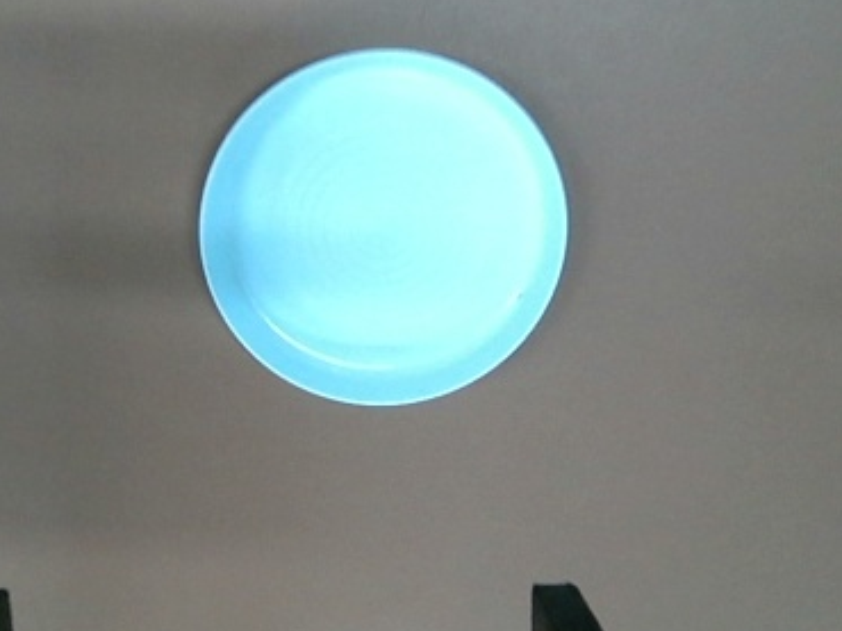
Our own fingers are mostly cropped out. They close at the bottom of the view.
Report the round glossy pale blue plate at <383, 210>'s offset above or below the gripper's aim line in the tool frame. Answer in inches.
2.4 up
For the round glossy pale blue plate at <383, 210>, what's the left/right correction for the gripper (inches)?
1.6 to the right
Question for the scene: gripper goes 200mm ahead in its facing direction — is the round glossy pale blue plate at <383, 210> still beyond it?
yes
